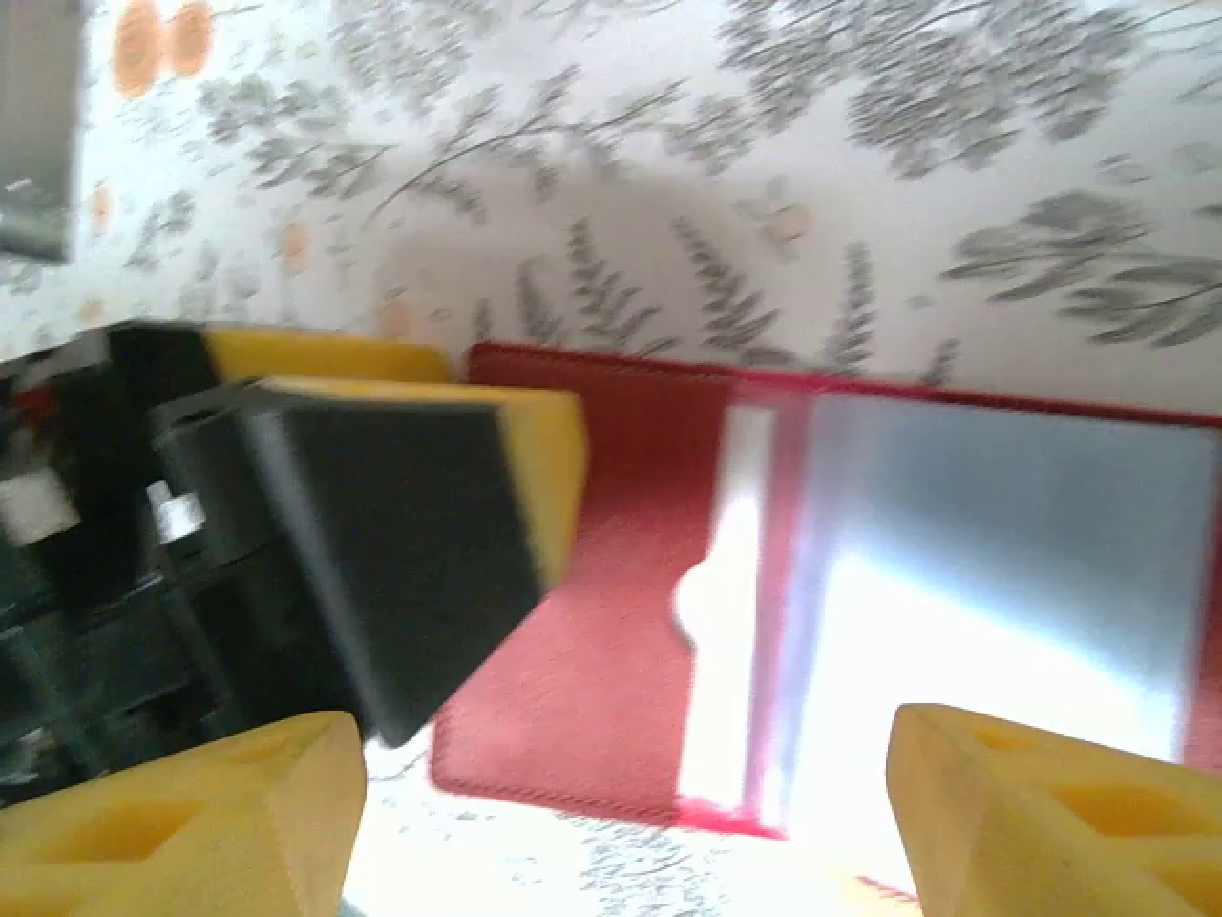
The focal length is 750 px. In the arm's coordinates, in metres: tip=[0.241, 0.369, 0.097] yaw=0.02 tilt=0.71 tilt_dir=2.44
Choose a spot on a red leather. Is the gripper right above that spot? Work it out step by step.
Red leather: at (569, 717)
Going straight down, the gripper lands at: (826, 620)
Offset right in the picture ≈ -0.063 m
Offset up in the picture ≈ -0.030 m
Picture right, in the arm's axes = (cos(yaw), sin(yaw)) = (cos(0.02), sin(0.02)) = (1.000, 0.020)
Picture up, in the arm's axes = (-sin(yaw), cos(yaw)) = (-0.020, 1.000)
Move = offset right * picture right + offset up * picture up = -0.063 * (1.000, 0.020) + (-0.030) * (-0.020, 1.000) = (-0.062, -0.031) m
New position = tip + move = (0.241, 0.369) + (-0.062, -0.031) = (0.179, 0.338) m
Length of the move = sqrt((-0.062)^2 + (-0.031)^2) = 0.069 m
Lined up (within 0.02 m)? 0.069 >= 0.02, so no
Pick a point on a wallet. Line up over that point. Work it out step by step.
Wallet: at (812, 553)
Going straight down, the gripper lands at: (826, 620)
Offset right in the picture ≈ -0.003 m
Offset up in the picture ≈ 0.014 m
Picture right, in the arm's axes = (cos(yaw), sin(yaw)) = (cos(0.02), sin(0.02)) = (1.000, 0.020)
Picture up, in the arm's axes = (-sin(yaw), cos(yaw)) = (-0.020, 1.000)
Move = offset right * picture right + offset up * picture up = -0.003 * (1.000, 0.020) + 0.014 * (-0.020, 1.000) = (-0.003, 0.014) m
New position = tip + move = (0.241, 0.369) + (-0.003, 0.014) = (0.238, 0.383) m
Length of the move = sqrt((-0.003)^2 + 0.014^2) = 0.014 m
Lined up before the move (within 0.02 m)? 0.014 < 0.02, so yes
